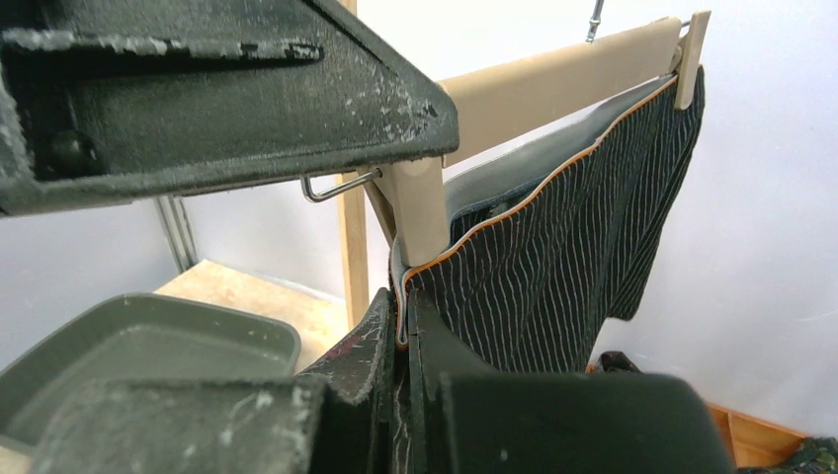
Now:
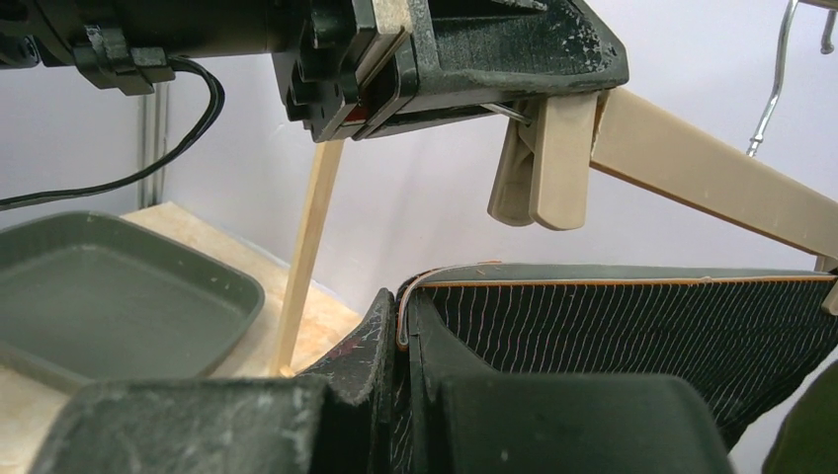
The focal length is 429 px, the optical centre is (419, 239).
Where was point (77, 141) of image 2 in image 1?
[99, 230]
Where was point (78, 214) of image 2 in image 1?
[115, 300]
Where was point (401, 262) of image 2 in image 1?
hidden
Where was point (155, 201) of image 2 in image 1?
[191, 262]
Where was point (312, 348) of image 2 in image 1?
hidden
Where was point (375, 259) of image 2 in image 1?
hidden
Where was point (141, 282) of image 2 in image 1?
[186, 352]
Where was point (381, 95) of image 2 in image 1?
moved
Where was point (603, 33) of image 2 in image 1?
moved
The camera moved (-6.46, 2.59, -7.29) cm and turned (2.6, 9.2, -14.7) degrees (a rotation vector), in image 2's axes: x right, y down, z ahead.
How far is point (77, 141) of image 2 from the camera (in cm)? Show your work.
Same point in image 1: (99, 230)
Lens distortion: small
With the camera's turn undone = (99, 230) rotated by (-2.6, -9.2, 14.7) degrees = (-8, 147)
Disparity in x = -8 - 77 = -85 px
Pixels from centre = -8 - 419 = -427 px
Depth = (focal length * move right - pixels from centre * move ahead) / disparity = (429 * (-6.46) - (-427) * (-7.29)) / (-85) = (-2771.34 - 3112.83) / (-85) = -5884.17 / (-85) = 69.2 cm
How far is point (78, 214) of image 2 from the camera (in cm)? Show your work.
Same point in image 1: (115, 300)
Lens distortion: small
With the camera's turn undone = (115, 300) rotated by (-2.6, -9.2, 14.7) degrees = (-13, 229)
Disparity in x = -13 - 78 = -91 px
Pixels from centre = -13 - 419 = -432 px
Depth = (focal length * move right - pixels from centre * move ahead) / disparity = (429 * (-6.46) - (-432) * (-7.29)) / (-91) = (-2771.34 - 3149.28) / (-91) = -5920.62 / (-91) = 65.1 cm
